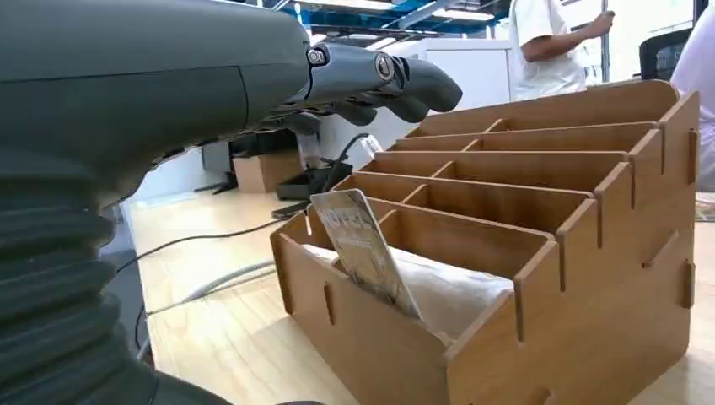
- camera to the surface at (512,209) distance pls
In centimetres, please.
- I'd estimate 16.3 centimetres.
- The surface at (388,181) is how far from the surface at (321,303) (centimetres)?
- That's roughly 9.2 centimetres.
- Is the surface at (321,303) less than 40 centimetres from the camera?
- Yep
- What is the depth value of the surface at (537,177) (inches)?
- I'd estimate 6.8 inches.
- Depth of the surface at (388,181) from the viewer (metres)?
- I'd say 0.247 metres.
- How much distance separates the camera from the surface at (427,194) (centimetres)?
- Its depth is about 21.3 centimetres.
